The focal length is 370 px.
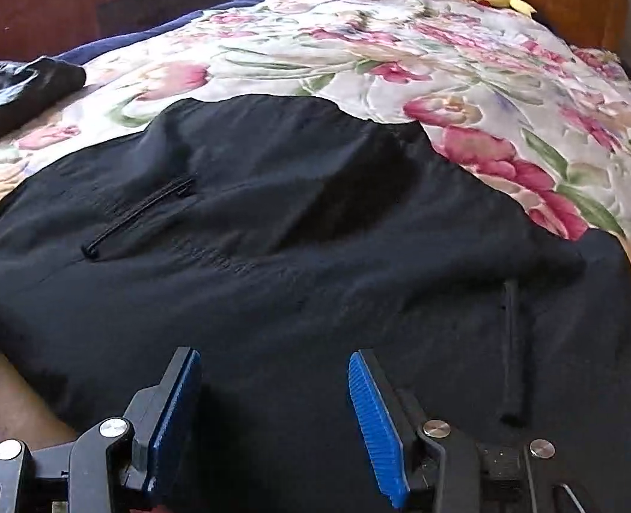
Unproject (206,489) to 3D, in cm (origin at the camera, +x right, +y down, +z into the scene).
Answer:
(-3.0, 6.9, 9.1)

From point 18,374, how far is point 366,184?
0.18 metres

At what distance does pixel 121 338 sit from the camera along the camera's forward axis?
0.11m

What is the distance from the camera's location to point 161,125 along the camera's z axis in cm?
21.1

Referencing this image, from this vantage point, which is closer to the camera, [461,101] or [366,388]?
[366,388]

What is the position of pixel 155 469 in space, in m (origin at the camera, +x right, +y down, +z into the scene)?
(-0.031, 0.043, 0.060)

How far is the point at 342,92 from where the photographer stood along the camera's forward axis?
37.0 centimetres

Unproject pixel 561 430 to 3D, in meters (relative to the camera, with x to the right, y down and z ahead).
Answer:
(0.092, 0.062, 0.103)

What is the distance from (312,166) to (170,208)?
0.243 ft

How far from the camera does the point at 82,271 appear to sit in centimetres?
13.0

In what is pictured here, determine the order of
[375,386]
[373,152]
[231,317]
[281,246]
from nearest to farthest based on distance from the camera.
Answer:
[375,386] → [231,317] → [281,246] → [373,152]

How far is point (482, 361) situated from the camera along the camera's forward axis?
12.5 centimetres

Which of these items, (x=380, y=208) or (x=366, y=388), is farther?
(x=380, y=208)

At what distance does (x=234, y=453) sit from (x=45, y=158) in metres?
0.29

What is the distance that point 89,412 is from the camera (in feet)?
0.32

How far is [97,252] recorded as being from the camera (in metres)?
0.14

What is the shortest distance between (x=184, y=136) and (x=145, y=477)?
192mm

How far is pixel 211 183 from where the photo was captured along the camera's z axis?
17.6 centimetres

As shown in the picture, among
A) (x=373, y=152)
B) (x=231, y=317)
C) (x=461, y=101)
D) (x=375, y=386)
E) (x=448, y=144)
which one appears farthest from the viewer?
(x=461, y=101)

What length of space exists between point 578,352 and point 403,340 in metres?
0.08

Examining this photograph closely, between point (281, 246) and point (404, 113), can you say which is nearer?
point (281, 246)

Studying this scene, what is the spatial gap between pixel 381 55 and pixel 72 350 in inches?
21.87

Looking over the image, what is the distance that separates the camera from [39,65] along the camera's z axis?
1.137 feet
